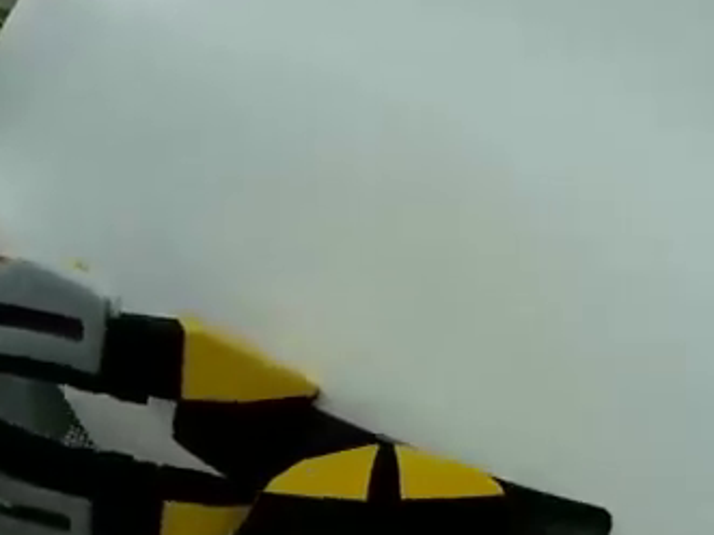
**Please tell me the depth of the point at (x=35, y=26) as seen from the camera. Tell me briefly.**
Relative to the camera, the point at (x=35, y=26) sits at a depth of 343 millimeters.

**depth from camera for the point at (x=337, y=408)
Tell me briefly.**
The camera sees the point at (x=337, y=408) at a depth of 148 millimeters.

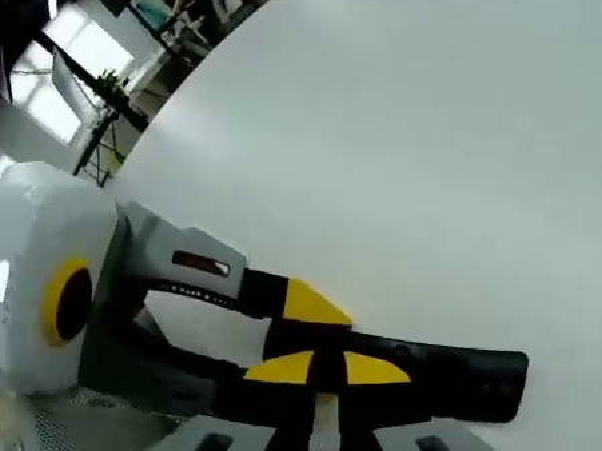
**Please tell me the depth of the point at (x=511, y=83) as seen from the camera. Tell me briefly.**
Relative to the camera, the point at (x=511, y=83) sits at a depth of 161 millimeters.

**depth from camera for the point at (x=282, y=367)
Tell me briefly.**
The camera sees the point at (x=282, y=367) at a depth of 88 millimeters.

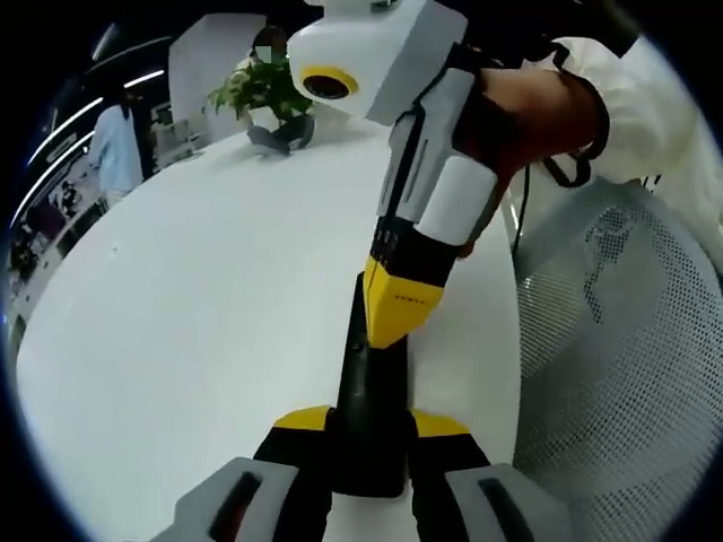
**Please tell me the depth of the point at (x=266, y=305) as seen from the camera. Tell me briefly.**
Relative to the camera, the point at (x=266, y=305) sits at a depth of 174 millimeters.

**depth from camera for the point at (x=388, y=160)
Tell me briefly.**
The camera sees the point at (x=388, y=160) at a depth of 418 millimeters.

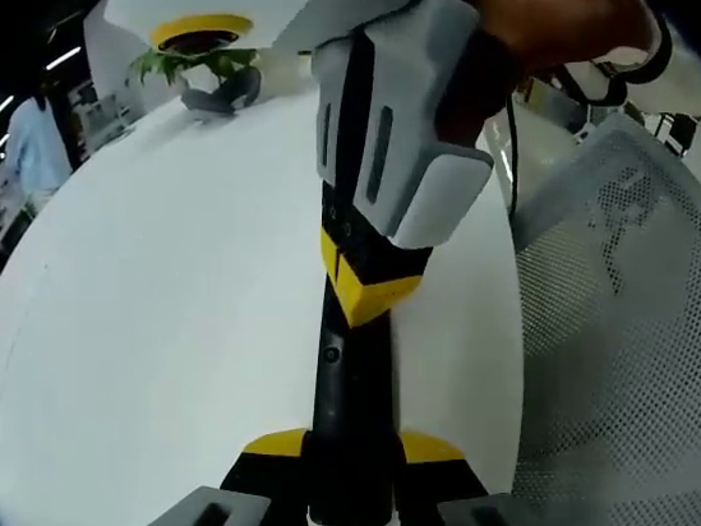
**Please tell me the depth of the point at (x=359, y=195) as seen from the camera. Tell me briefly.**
Relative to the camera, the point at (x=359, y=195) sits at a depth of 81 millimeters.

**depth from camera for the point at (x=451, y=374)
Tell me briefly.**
The camera sees the point at (x=451, y=374) at a depth of 131 millimeters.

